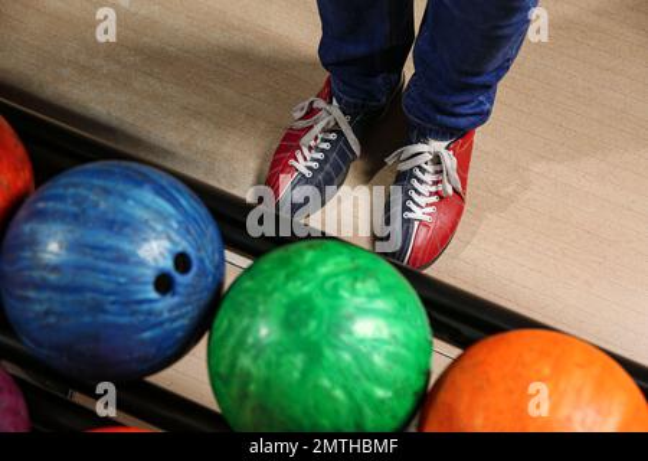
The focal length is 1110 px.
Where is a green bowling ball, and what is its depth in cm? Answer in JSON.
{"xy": [320, 343], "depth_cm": 113.3}
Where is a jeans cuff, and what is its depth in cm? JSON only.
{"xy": [365, 101], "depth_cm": 164.8}
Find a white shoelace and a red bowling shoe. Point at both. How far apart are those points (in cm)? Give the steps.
White shoelace: pixel (428, 176), depth ≈ 162.4 cm
Red bowling shoe: pixel (428, 199), depth ≈ 162.5 cm
Offset in the image plane ≈ 3.4 cm
Depth offset = 162.5 - 162.4 = 0.1 cm
Straight-line distance = √(offset in the image plane² + depth offset²) = √(3.4² + 0.1²) = 3.4 cm
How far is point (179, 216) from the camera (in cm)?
120.2
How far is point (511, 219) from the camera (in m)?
1.677
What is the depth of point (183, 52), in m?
1.790
